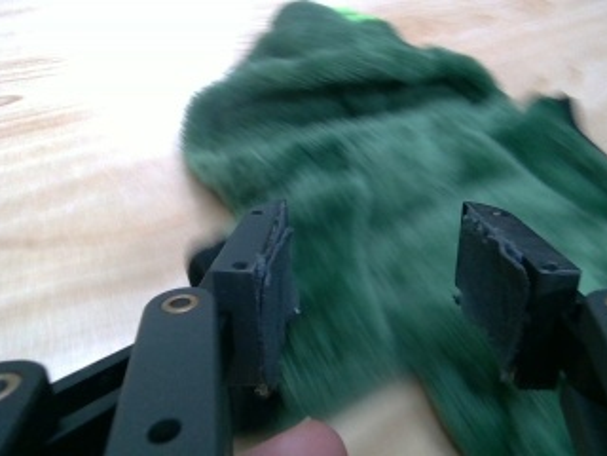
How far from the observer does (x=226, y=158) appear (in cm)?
14.2

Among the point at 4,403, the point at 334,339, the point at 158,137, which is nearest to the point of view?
the point at 4,403

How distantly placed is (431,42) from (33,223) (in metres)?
0.21

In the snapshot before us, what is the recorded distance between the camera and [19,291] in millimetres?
125

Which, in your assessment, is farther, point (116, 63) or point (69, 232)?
point (116, 63)

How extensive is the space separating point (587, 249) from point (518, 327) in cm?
9.0

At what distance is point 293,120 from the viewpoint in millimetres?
152

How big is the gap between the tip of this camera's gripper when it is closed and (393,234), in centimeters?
1.8

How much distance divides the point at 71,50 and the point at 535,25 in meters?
0.28

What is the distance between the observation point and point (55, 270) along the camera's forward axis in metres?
0.13

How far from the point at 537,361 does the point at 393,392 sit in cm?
6.0

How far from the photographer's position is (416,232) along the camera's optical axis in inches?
4.97

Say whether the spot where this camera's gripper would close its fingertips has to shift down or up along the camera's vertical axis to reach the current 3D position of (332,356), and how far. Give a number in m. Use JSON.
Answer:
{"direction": "down", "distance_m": 0.031}

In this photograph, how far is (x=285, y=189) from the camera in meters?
0.13

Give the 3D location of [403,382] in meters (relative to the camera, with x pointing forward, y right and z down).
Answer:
(0.111, 0.027, 0.042)

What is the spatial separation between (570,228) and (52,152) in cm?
18.5

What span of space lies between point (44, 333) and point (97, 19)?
14.5 centimetres

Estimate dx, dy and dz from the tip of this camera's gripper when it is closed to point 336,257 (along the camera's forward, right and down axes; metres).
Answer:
(0.007, -0.009, 0.006)

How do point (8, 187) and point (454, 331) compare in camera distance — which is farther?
point (8, 187)

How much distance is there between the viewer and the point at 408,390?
0.394ft

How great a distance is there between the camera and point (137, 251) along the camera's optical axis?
0.449 feet

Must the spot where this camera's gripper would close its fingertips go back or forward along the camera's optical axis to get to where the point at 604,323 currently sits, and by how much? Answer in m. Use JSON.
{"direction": "back", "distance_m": 0.055}

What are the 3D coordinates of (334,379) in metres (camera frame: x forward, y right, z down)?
(0.106, 0.008, 0.039)

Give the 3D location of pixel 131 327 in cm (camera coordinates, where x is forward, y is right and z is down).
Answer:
(12.4, -5.0, 2.9)

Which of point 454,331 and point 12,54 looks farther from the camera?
point 12,54

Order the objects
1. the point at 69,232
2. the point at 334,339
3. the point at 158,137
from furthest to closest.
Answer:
the point at 158,137 > the point at 69,232 > the point at 334,339

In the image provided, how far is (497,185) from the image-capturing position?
145 mm
